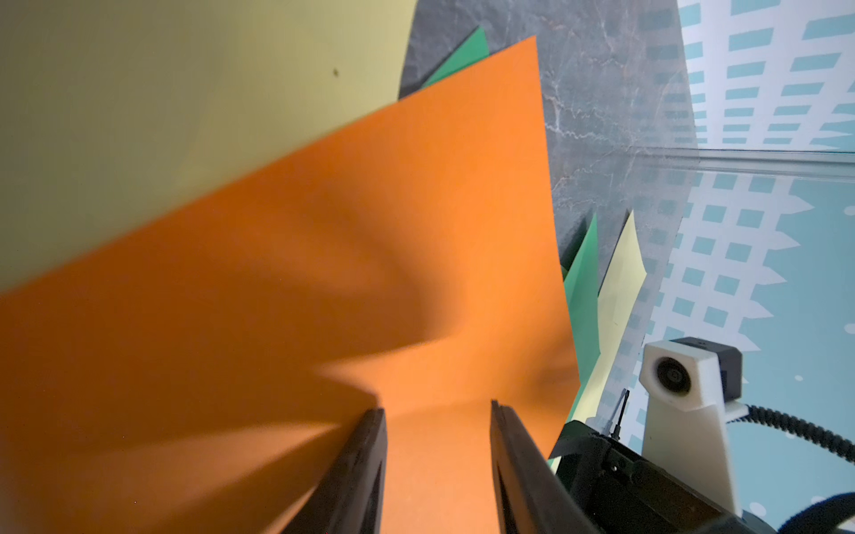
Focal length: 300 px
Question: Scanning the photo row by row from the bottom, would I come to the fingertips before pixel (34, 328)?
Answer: yes

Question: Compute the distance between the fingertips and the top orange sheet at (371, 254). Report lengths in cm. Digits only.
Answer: 5.7

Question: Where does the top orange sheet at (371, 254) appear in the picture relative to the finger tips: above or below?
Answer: above

